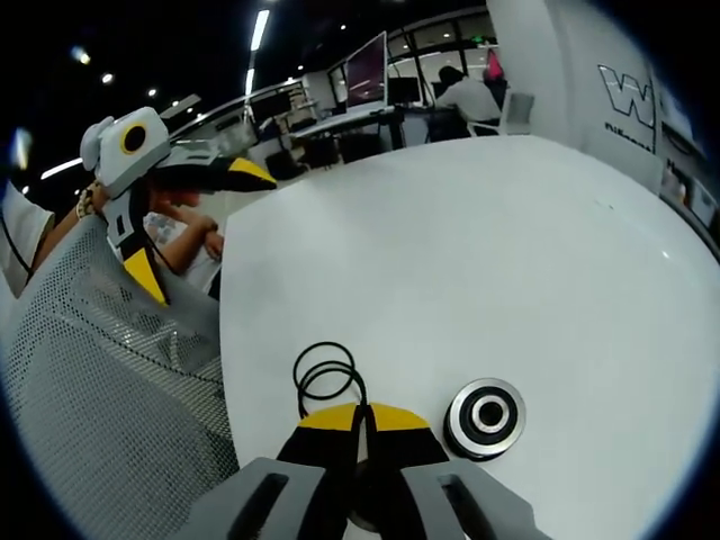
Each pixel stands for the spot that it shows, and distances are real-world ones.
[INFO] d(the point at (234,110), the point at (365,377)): 214 inches
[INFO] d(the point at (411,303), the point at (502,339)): 3 inches
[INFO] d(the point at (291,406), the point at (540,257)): 10 inches
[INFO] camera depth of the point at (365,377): 6 inches
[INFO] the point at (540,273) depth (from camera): 7 inches
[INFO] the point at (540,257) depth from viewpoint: 7 inches
